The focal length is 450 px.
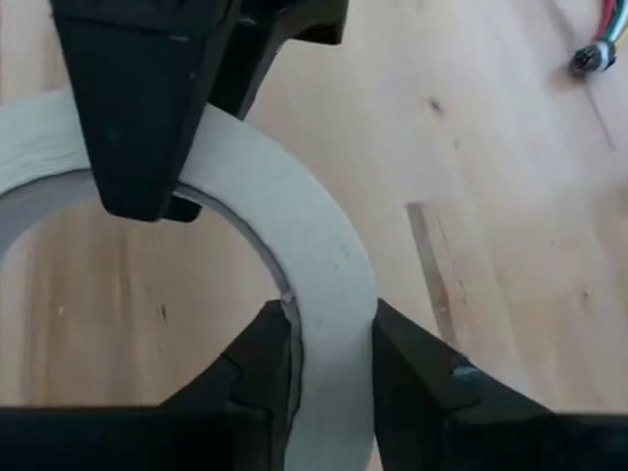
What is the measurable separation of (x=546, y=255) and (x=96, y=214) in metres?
0.227

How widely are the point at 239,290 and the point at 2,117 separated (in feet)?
0.361

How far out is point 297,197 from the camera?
8.8 cm

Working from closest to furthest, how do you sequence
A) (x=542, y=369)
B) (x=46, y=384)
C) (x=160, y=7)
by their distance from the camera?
(x=160, y=7) → (x=46, y=384) → (x=542, y=369)

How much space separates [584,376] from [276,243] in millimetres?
219

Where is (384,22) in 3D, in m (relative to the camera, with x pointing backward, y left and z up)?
(-0.262, -0.040, 0.123)

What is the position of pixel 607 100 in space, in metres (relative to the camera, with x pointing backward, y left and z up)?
(-0.323, -0.203, 0.094)

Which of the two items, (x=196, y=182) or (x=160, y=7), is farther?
(x=196, y=182)

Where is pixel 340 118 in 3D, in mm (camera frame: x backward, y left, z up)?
(-227, -13, 59)

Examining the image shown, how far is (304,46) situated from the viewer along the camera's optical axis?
233 millimetres

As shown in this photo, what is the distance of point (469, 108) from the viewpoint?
265mm

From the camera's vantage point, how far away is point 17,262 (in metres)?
0.150

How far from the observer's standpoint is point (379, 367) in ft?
0.282

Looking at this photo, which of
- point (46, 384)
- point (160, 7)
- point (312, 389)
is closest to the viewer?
point (160, 7)

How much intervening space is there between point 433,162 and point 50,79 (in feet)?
0.604

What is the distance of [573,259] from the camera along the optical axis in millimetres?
259

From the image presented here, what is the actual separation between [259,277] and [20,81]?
0.407ft

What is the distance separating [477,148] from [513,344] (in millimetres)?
107

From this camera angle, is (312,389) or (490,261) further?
(490,261)

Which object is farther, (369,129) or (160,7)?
(369,129)

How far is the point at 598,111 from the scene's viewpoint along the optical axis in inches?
12.40

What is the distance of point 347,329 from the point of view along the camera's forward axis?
88 mm

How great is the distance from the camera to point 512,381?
0.216 meters
